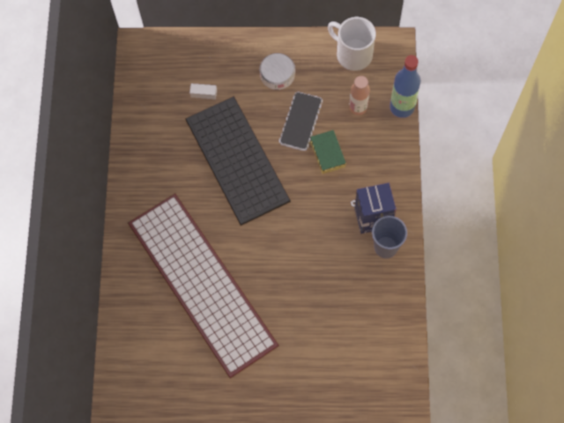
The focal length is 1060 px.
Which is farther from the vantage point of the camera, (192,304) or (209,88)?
(209,88)

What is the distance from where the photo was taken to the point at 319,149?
2484 millimetres

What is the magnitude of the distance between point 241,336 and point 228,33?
30.22 inches

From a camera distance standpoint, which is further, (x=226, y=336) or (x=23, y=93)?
(x=23, y=93)

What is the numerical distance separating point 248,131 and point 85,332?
0.622 m

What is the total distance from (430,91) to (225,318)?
4.771ft

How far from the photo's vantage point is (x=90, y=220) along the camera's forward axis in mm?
2294

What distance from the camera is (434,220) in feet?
11.039

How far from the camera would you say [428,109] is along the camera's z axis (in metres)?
3.495

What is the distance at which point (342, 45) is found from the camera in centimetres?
249.9

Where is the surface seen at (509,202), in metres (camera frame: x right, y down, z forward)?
(0.672, -0.027, 3.137)

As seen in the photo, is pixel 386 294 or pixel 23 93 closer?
pixel 386 294

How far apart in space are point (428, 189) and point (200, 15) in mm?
916

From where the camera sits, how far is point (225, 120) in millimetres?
2525

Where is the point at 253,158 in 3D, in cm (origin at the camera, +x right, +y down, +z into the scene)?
(-6.7, -12.5, 249.1)

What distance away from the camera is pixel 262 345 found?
2.340 meters

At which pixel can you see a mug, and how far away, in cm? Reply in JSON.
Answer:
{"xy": [354, 42], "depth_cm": 260.3}

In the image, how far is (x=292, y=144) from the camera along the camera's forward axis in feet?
8.234
